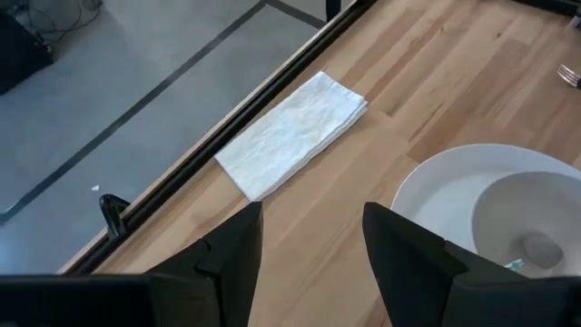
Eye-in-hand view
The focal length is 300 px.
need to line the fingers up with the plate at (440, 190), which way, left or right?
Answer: Hmm, right.
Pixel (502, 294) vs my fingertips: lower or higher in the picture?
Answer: Pixel (502, 294) is lower in the picture.
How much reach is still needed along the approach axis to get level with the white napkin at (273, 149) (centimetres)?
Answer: Around 34.7 centimetres to go.
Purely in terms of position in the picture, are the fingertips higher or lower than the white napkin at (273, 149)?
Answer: The fingertips are lower in the picture.
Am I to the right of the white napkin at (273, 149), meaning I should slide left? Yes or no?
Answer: yes
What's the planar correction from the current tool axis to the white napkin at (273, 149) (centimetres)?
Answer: Move 4.1 centimetres left and 7.8 centimetres down.
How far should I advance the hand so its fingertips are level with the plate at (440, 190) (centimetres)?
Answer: 26.5 centimetres ahead.
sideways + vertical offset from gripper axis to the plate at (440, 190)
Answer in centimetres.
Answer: Go 18.9 centimetres right and 11.0 centimetres down.
